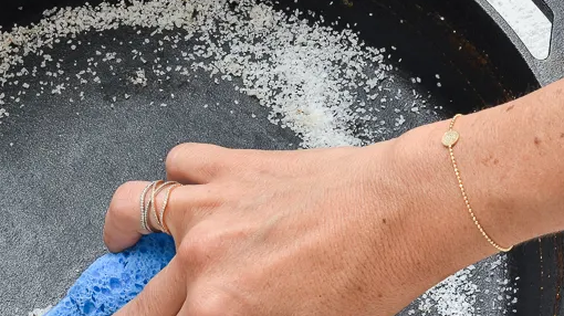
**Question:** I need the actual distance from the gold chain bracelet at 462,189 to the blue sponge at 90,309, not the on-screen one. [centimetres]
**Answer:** 16.0

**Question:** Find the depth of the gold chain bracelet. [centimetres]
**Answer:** 35.8

